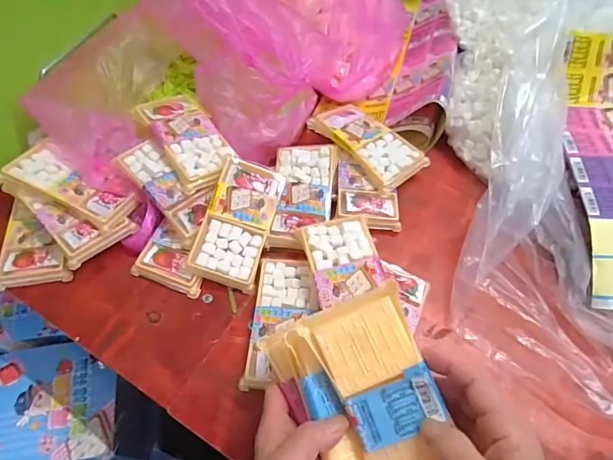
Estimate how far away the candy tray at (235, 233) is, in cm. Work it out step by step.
Opposite edges: (258, 165), (218, 282)
Real span ≈ 13.3 cm
Span in the image = √((258 − 218)² + (282 − 165)²) = 124 px
Focal length ≈ 420 px
Depth = focal length × real span / span in the image = 420 × 13.3 / 124 = 45.0 cm
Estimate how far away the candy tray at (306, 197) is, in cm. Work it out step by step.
Opposite edges: (308, 145), (296, 249)
Real span ≈ 12.0 cm
Span in the image = √((308 − 296)² + (249 − 145)²) = 105 px
Depth = focal length × real span / span in the image = 420 × 12.0 / 105 = 48.0 cm
